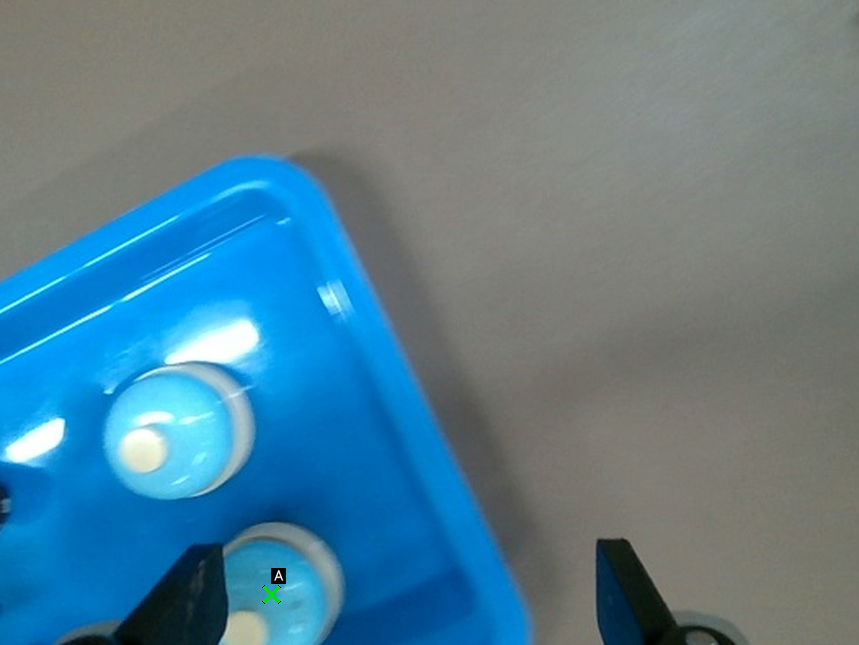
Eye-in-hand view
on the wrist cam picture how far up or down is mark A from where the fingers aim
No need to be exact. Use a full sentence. Measured in the wrist cam image, mark A's vertical distance from the end effector's aim line is 7 cm down.
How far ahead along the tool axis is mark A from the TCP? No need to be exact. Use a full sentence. The forward offset of mark A from the gripper's fingertips along the approach axis is 11 cm.
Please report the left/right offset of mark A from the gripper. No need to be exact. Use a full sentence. Compared with the fingertips, mark A sits off to the side by 7 cm left.
